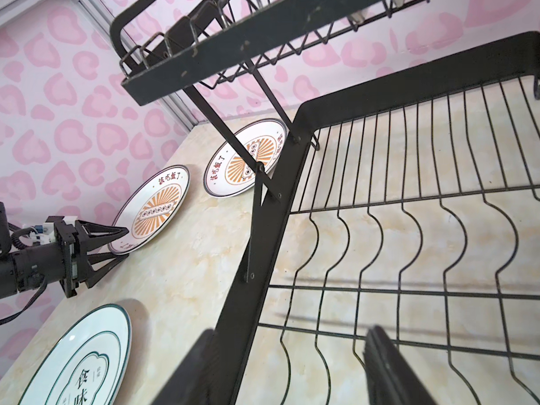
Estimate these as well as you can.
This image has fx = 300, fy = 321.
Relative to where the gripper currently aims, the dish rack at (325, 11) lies 0.7 in right and 3.5 in up.
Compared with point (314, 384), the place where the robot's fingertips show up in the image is higher.
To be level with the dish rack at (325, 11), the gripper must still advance 3.4 in.
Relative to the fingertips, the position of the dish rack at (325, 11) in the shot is higher.
